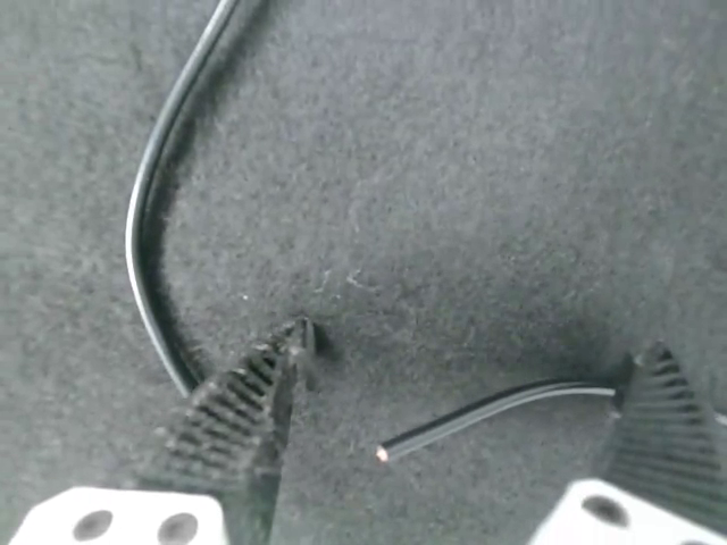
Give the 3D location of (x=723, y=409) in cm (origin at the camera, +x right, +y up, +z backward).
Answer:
(9.1, -3.6, -12.8)

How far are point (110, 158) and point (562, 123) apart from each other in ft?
0.318

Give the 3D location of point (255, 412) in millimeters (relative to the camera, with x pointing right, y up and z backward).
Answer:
(-18, -27, -93)

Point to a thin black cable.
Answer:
(489,410)

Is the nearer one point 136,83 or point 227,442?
point 227,442

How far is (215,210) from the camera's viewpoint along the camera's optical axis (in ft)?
0.376

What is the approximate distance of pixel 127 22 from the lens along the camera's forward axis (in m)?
0.105

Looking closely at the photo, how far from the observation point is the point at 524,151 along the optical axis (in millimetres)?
111

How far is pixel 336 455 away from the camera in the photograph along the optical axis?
13.1cm

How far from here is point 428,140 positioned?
0.111 m

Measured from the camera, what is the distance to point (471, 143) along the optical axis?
11.1cm

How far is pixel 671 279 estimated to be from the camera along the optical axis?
0.390 feet

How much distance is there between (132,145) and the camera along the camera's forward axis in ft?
0.364

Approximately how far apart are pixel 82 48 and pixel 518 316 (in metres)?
0.111

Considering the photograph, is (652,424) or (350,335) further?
(350,335)

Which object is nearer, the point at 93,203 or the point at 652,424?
the point at 652,424

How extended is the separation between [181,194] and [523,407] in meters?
0.095

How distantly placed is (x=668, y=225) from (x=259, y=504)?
103 mm
